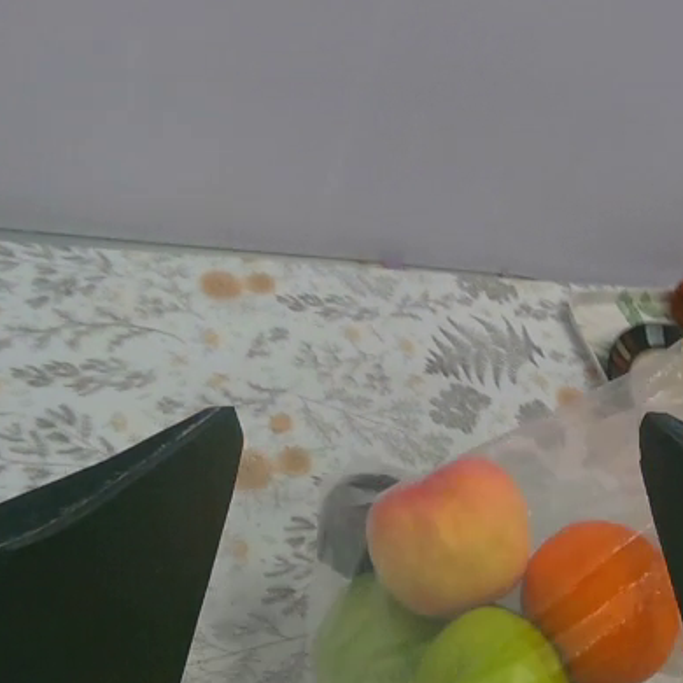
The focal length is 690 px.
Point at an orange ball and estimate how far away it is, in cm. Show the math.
Location: (599, 596)
Edge pixels: (557, 533), (654, 672)
Size in pixels = sqrt((654 - 557)^2 + (672 - 533)^2) = 169 px
True size ≈ 7.2 cm
Distance = focal length * true size / size in pixels = 690 * 7.2 / 169 = 29.4 cm
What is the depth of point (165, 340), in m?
0.611
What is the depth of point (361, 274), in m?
0.755
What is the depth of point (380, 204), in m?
0.731
